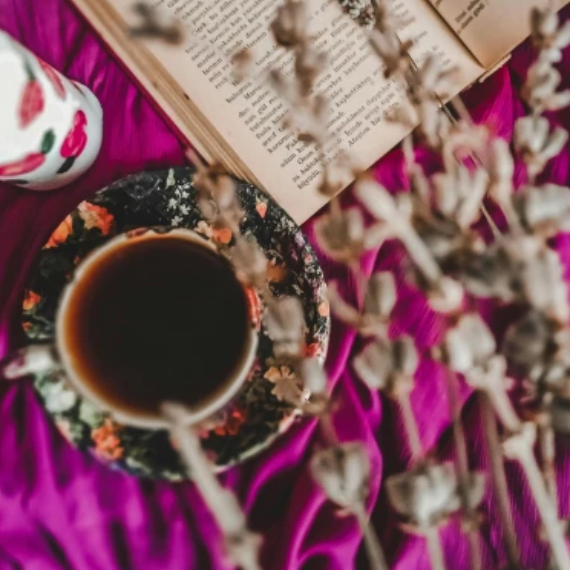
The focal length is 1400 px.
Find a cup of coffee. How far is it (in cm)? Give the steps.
Pixel: (153, 327)
Edges: (6, 373), (258, 305)
Span in the image = sqrt((258 - 6)**2 + (373 - 305)**2) = 261 px
Real span ~ 11.9 cm
Distance = focal length * real span / span in the image = 1400 * 11.9 / 261 = 63.8 cm
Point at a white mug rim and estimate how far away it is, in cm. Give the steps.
Pixel: (100, 400)
Edges: (91, 252), (203, 420)
Span in the image = sqrt((203 - 91)**2 + (420 - 252)**2) = 202 px
Real span ~ 8.7 cm
Distance = focal length * real span / span in the image = 1400 * 8.7 / 202 = 60.3 cm
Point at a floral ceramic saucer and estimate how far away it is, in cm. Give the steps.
Pixel: (264, 374)
Edges: (150, 172), (184, 475)
Span in the image = sqrt((184 - 150)**2 + (475 - 172)**2) = 305 px
Real span ~ 14.1 cm
Distance = focal length * real span / span in the image = 1400 * 14.1 / 305 = 64.7 cm
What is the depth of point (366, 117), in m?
0.686
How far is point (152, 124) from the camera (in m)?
0.697
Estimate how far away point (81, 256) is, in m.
0.653
